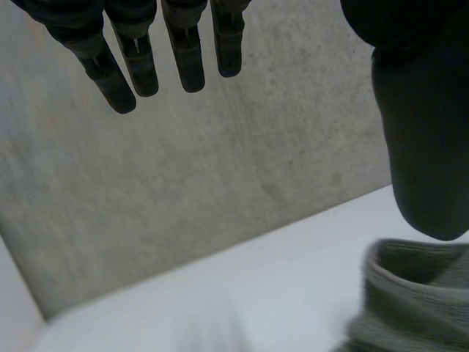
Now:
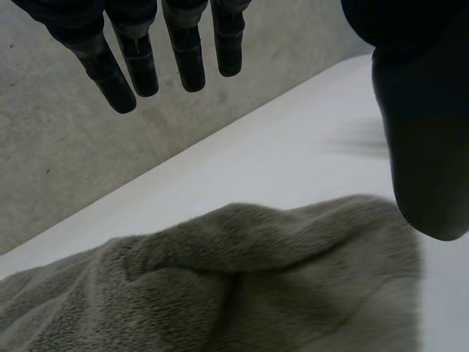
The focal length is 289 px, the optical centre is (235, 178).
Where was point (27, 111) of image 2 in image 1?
[177, 176]
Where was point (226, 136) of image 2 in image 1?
[336, 221]
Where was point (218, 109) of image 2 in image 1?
[331, 189]
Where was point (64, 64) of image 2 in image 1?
[211, 142]
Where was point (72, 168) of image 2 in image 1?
[198, 224]
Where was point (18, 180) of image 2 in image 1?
[158, 228]
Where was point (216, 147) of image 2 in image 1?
[326, 234]
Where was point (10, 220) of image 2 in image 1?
[146, 257]
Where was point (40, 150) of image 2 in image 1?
[179, 207]
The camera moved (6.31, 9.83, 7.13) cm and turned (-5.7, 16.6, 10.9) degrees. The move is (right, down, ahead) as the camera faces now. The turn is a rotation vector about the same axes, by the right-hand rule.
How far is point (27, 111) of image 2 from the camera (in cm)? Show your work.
Match in image 1: (177, 176)
Lens distortion: small
With the camera's turn undone = (177, 176) rotated by (5.7, -16.6, -10.9) degrees = (80, 166)
Disparity in y = 166 - 111 = 55 px
Pixels from centre = 166 - 178 = -12 px
Depth = (focal length × move down - pixels from centre × move ahead) / disparity = (289 × 9.83 - (-12) × 7.13) / 55 = (2840.87 - (-85.56)) / 55 = 2926.43 / 55 = 53.2 cm
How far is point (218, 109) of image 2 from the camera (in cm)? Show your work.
Match in image 1: (331, 189)
Lens distortion: small
With the camera's turn undone = (331, 189) rotated by (5.7, -16.6, -10.9) degrees = (242, 151)
Disparity in y = 151 - 109 = 42 px
Pixels from centre = 151 - 178 = -27 px
Depth = (focal length × move down - pixels from centre × move ahead) / disparity = (289 × 9.83 - (-27) × 7.13) / 42 = (2840.87 - (-192.51)) / 42 = 3033.38 / 42 = 72.2 cm
